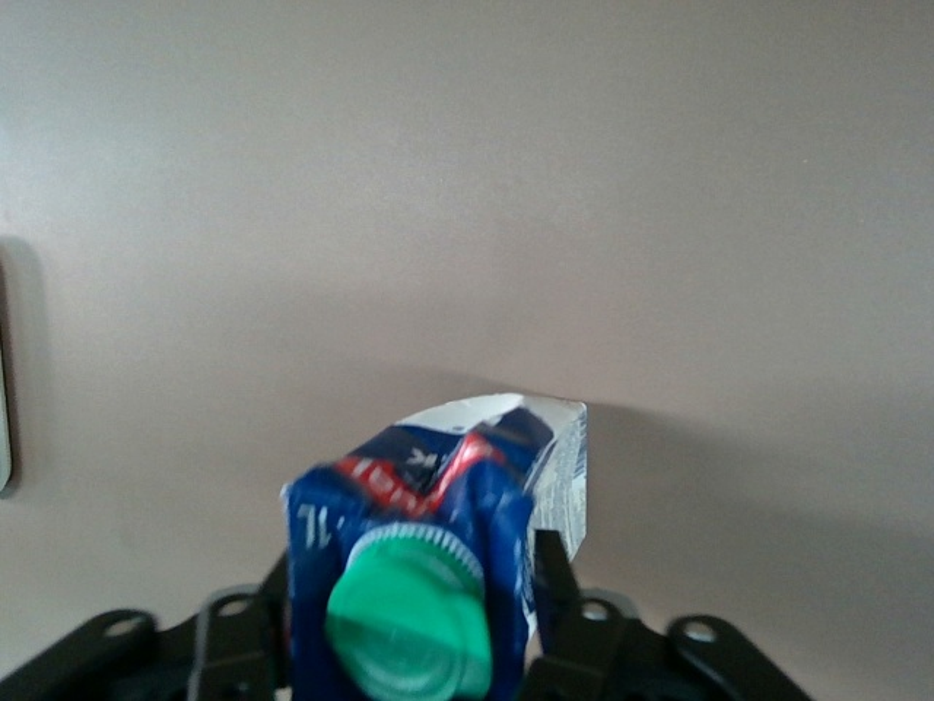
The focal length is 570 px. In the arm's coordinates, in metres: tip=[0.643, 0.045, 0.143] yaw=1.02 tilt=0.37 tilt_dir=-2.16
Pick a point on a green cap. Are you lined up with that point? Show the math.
Green cap: pixel (406, 631)
Where the gripper would land: (433, 558)
Error right in the picture ≈ 0.011 m (as if seen from straight overhead; perspective puts the point's pixel left of the landing spot)
Error up in the picture ≈ 0.002 m
Picture right, in the arm's axes = (cos(yaw), sin(yaw)) = (cos(1.02), sin(1.02)) = (0.523, 0.852)
Picture up, in the arm's axes = (-sin(yaw), cos(yaw)) = (-0.852, 0.523)
Move = error right × picture right + error up × picture up = 0.011 × (0.523, 0.852) + 0.002 × (-0.852, 0.523) = (0.004, 0.010) m
Target = tip + move = (0.643, 0.045) + (0.004, 0.010) = (0.647, 0.055) m
Length of the move = √(0.004² + 0.010²) = 0.011 m
Lined up (within 0.02 m)? 0.011 < 0.02, so yes
